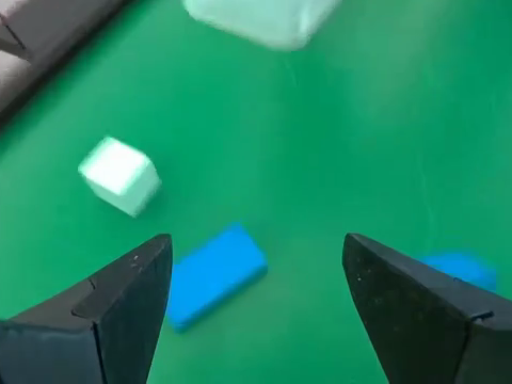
> Which edge of the image, right or left, should be trimmed inward to remove the blue bar at pixel 214,274 while keeping the mint cube at pixel 118,175?
right
> To reach the blue bar at pixel 214,274 starting at the mint cube at pixel 118,175, which would be the wrong way to move in the image, left or right?
left
